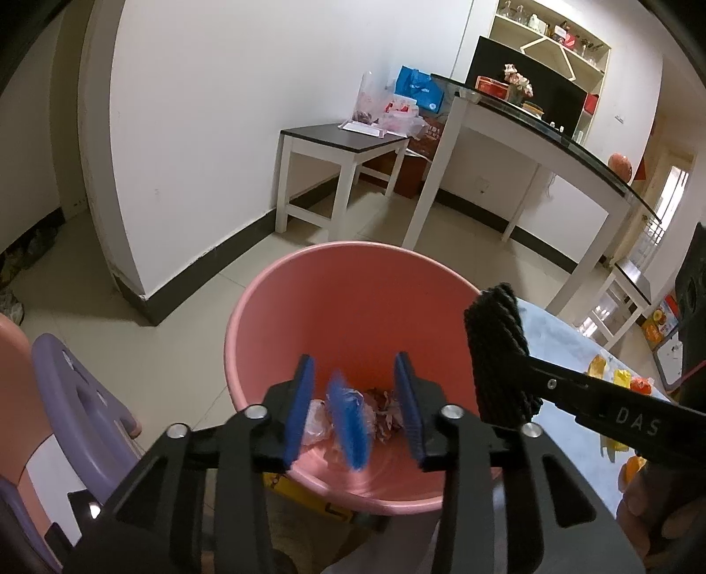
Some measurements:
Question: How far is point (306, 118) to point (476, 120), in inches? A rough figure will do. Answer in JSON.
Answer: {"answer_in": 27}

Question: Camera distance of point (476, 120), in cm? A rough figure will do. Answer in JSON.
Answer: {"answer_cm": 57}

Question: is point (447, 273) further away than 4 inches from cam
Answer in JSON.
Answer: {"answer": true}

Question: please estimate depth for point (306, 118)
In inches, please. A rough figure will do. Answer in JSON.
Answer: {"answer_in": 37}

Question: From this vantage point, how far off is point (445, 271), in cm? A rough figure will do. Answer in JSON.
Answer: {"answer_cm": 25}

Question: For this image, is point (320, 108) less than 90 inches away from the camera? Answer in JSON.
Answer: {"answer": true}

